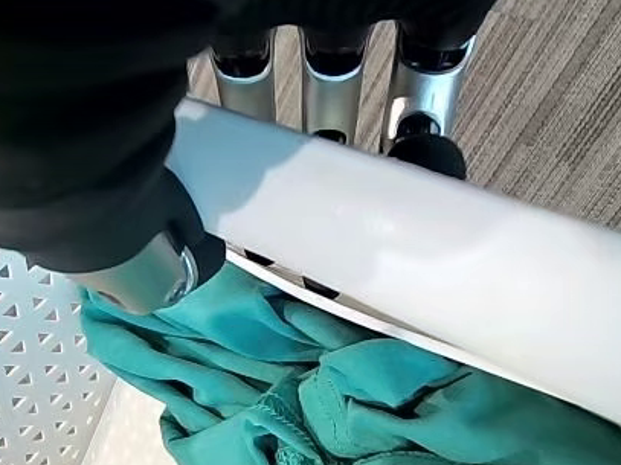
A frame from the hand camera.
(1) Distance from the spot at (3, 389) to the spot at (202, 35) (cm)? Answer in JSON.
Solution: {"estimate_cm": 21.3}
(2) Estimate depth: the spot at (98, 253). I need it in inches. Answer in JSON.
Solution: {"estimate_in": 2.8}
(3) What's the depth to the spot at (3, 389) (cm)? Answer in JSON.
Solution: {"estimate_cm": 20.3}
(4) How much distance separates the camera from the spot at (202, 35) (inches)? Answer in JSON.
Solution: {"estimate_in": 2.3}
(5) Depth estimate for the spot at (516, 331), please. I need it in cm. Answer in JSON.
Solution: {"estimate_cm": 8.3}
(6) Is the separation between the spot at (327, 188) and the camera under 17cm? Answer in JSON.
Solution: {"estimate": true}
